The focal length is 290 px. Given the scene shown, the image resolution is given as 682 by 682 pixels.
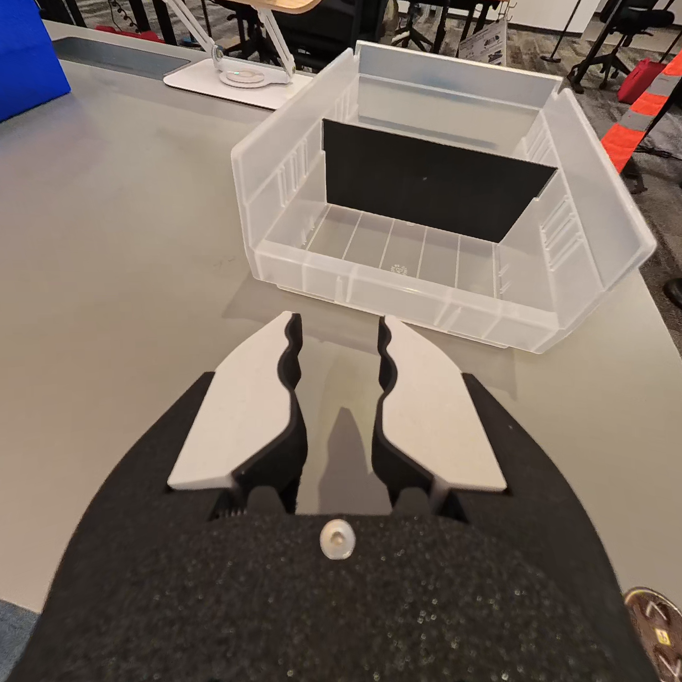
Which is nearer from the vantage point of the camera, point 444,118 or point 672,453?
point 672,453

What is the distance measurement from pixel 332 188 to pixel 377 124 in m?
0.135

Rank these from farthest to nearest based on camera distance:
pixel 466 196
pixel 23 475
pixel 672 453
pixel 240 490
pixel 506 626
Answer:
pixel 466 196, pixel 672 453, pixel 23 475, pixel 240 490, pixel 506 626

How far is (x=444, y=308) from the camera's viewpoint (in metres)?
0.182

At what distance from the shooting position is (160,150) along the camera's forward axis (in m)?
0.345

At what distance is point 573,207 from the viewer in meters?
0.194

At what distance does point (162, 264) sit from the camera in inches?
9.55

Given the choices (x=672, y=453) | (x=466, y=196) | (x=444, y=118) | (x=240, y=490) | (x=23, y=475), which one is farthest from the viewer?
(x=444, y=118)

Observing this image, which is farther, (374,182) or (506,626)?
(374,182)

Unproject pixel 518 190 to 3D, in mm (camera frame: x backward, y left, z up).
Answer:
(-247, -153, 130)

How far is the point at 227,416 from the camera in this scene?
0.076m

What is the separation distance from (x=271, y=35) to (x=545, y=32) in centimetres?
646.4

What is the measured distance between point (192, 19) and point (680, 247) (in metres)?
2.291

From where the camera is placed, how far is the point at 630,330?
242 mm

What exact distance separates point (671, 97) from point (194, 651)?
3094 millimetres

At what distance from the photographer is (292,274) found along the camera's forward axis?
19.8 cm

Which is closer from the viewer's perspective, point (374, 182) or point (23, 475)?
point (23, 475)

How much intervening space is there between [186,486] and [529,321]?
0.619 ft

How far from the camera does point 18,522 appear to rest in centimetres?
13.9

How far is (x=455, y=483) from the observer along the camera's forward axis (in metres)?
0.062

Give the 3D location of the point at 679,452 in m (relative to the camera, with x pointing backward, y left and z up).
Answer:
(-0.185, -0.219, -0.072)

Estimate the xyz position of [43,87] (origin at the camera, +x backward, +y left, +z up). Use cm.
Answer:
(-37.9, 39.4, 33.6)

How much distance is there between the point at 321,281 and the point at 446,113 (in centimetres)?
28.9
